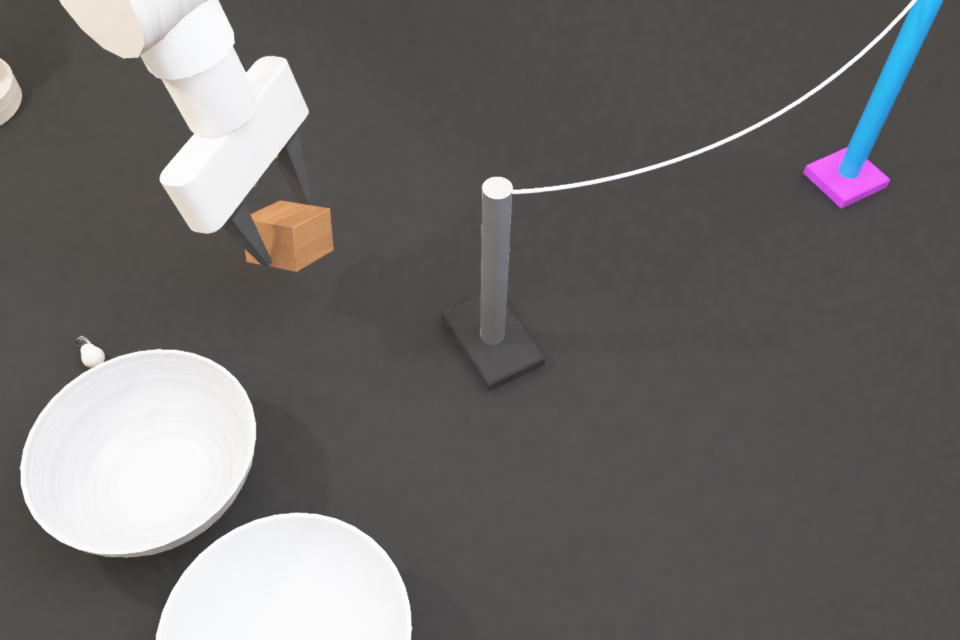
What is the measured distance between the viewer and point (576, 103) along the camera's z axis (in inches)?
42.14

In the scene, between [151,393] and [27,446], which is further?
[151,393]

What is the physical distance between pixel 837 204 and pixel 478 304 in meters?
0.409

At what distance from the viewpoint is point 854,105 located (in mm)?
1072

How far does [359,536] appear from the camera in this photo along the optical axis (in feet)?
2.275

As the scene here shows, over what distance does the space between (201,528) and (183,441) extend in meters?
0.127

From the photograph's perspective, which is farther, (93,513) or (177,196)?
(93,513)

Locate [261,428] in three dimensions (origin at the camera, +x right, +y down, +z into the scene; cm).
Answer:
(-19.4, 9.7, 81.5)

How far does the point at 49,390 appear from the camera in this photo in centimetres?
83.6

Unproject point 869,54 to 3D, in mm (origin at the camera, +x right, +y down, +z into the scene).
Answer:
(479, -327, 1127)

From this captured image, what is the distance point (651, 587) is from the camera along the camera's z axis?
734 mm

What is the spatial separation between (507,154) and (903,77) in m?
0.403

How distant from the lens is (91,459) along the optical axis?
77.8 cm

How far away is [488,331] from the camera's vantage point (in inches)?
32.90

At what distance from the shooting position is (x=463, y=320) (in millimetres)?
868

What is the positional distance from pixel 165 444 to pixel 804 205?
27.02 inches

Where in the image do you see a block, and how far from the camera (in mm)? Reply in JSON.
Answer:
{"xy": [293, 234], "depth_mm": 783}
